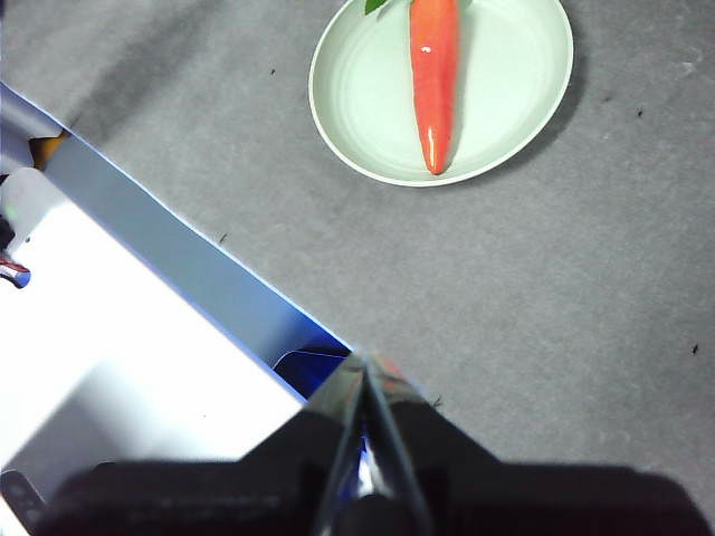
The spot at pixel x=28, y=440 is how far from the camera?
Answer: roughly 41.3 centimeters
Give me the depth of the green plate located at x=492, y=99.
Answer: roughly 38.6 centimeters
Out of the spot at pixel x=10, y=236 and the spot at pixel x=162, y=319, which is closer in?
Answer: the spot at pixel x=162, y=319
how far away is the spot at pixel x=210, y=428 from the camera in this shot
Answer: roughly 37.4 centimeters
